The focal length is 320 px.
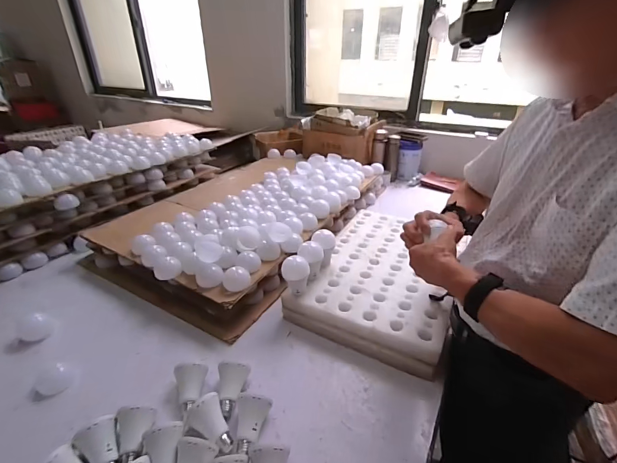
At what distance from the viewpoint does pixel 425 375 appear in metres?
0.639

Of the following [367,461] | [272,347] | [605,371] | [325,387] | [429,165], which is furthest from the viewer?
[429,165]

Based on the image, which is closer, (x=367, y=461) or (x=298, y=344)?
(x=367, y=461)

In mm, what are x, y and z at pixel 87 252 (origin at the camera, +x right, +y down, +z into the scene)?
(-753, 70, 1097)

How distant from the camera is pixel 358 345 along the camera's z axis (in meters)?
0.695

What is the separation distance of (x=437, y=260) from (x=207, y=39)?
7.116ft

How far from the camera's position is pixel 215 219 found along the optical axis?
3.367 ft

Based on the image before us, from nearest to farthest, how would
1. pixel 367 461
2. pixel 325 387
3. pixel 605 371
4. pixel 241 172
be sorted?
pixel 605 371, pixel 367 461, pixel 325 387, pixel 241 172

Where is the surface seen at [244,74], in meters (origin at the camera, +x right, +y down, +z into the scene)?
(-0.424, -1.042, 2.144)

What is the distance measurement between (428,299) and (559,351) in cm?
36.9

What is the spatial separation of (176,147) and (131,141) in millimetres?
243

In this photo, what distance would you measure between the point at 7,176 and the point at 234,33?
1.560m

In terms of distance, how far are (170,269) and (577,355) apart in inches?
31.03

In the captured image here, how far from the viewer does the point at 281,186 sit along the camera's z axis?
4.121 ft

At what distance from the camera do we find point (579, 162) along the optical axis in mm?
439

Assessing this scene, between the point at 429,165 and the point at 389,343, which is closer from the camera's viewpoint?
the point at 389,343

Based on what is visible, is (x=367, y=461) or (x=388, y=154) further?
(x=388, y=154)

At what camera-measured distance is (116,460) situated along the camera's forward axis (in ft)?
1.649

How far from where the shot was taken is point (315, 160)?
57.11 inches

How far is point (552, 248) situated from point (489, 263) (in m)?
0.108

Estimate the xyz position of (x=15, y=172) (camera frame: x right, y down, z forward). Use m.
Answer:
(-0.976, -0.198, 1.074)

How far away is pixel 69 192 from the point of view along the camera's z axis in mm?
1053

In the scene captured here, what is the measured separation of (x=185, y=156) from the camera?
4.605 feet
